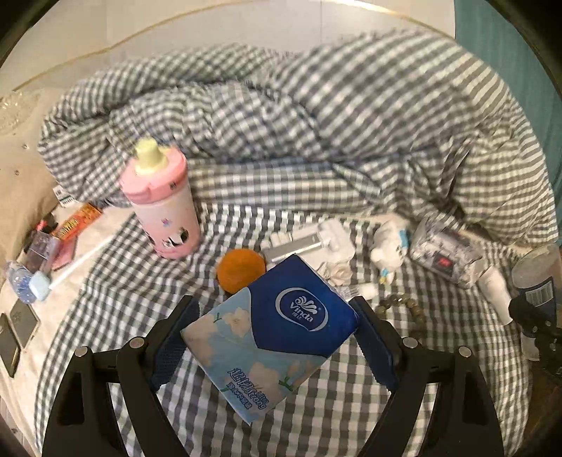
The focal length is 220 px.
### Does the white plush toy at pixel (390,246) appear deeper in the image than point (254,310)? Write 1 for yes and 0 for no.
1

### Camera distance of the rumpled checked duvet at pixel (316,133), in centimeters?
Maybe 24.2 cm.

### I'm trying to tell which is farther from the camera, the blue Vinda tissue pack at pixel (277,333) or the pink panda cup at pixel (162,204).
That would be the pink panda cup.

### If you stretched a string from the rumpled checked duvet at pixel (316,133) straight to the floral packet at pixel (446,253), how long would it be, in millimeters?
It comes to 250 mm.

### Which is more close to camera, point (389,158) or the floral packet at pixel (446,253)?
Closer: the floral packet at pixel (446,253)

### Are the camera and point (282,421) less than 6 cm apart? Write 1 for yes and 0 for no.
0

